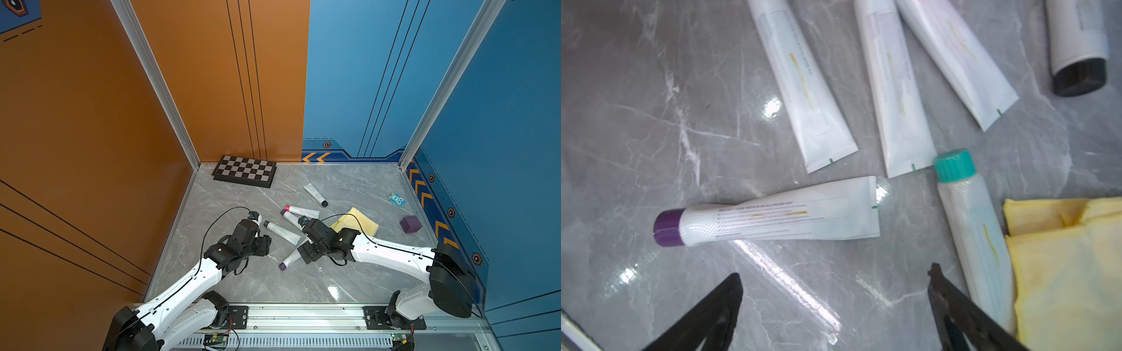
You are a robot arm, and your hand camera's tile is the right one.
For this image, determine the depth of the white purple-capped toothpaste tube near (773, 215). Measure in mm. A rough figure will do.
164 mm, roughly.
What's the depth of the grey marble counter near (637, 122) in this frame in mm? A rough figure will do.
Looks like 180 mm.
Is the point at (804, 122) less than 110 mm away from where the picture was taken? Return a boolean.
false
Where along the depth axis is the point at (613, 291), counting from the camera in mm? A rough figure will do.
Maybe 169 mm.
